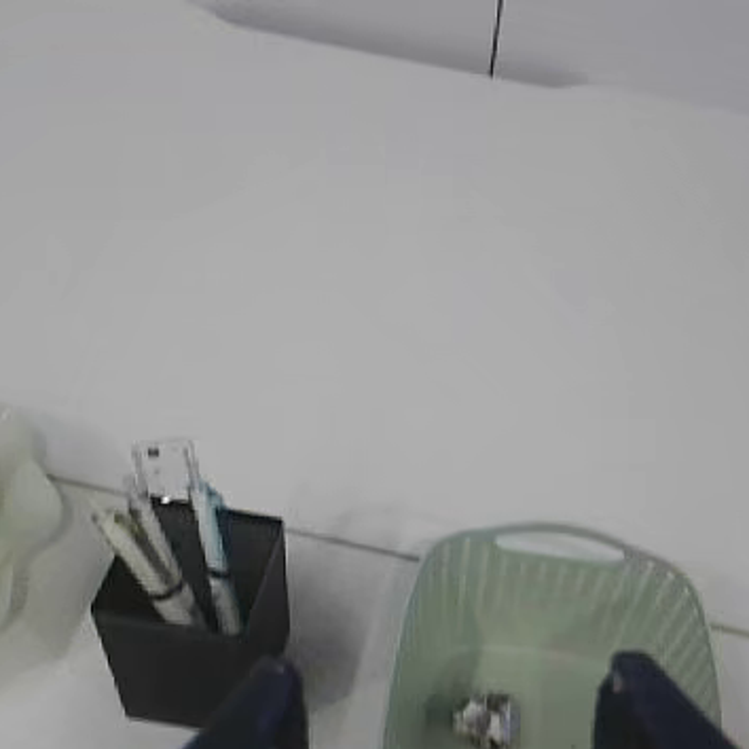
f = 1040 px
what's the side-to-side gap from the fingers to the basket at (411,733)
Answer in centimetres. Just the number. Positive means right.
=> -1.3
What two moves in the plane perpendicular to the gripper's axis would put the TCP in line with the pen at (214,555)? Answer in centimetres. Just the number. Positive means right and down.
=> -10.4, 16.7
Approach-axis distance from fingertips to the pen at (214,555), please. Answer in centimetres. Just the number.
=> 33.1
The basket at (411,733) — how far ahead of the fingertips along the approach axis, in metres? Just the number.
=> 0.337
